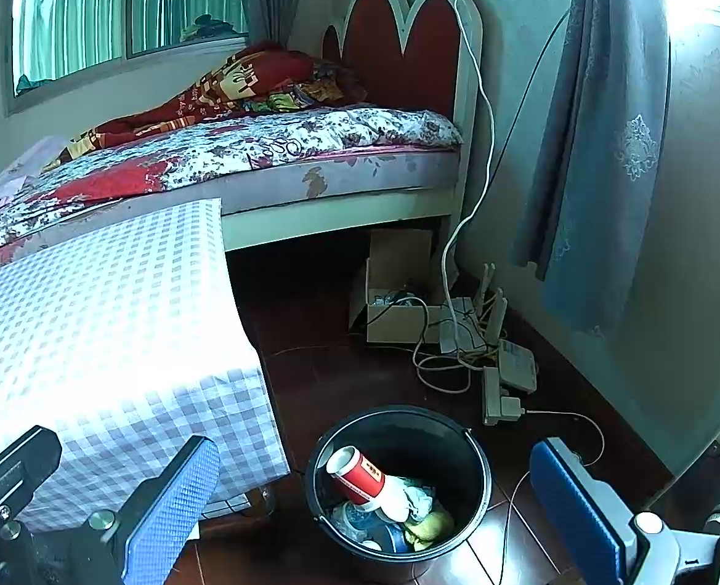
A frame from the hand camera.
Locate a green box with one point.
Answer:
I can't tell, because I don't see any green box.
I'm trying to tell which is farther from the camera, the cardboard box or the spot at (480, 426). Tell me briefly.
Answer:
It would be the cardboard box.
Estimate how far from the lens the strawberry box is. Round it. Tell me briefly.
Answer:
This photo doesn't show any strawberry box.
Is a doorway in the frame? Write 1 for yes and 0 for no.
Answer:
0
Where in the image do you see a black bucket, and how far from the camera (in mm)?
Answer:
(400, 431), 546 mm
